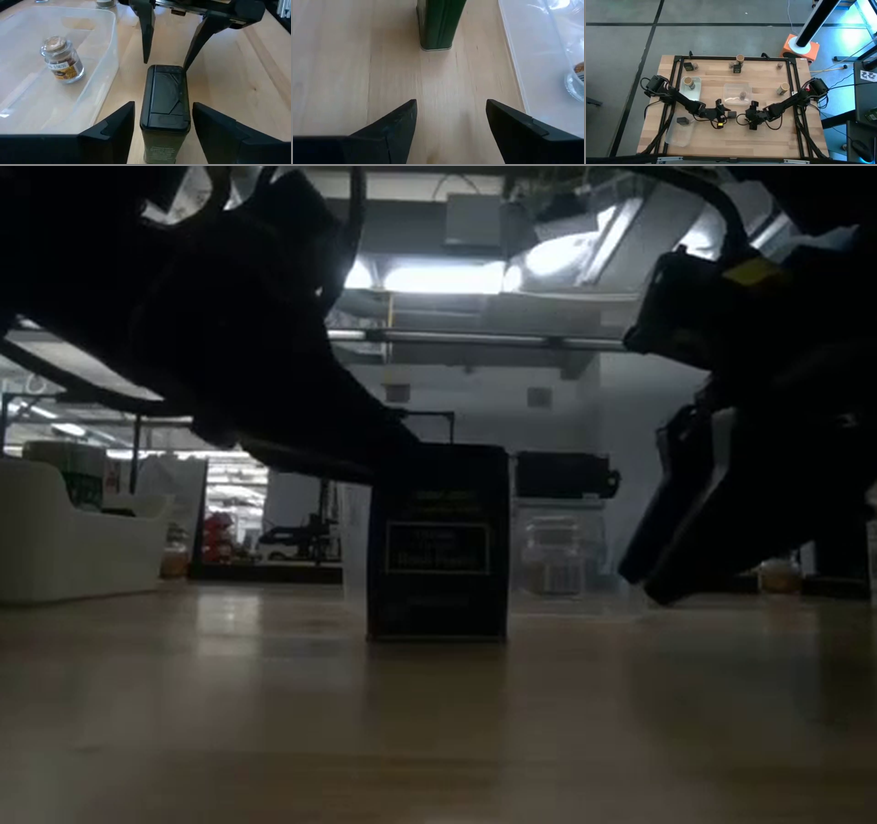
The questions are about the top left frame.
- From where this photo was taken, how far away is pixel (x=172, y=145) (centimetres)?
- Approx. 10.3 centimetres.
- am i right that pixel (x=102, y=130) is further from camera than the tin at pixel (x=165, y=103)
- No.
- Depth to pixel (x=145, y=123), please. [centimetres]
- Approx. 8.8 centimetres.
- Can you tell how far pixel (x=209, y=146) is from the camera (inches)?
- Approx. 3.2 inches.
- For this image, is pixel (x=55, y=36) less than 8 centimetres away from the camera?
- No.
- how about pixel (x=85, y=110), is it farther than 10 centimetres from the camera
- Yes.
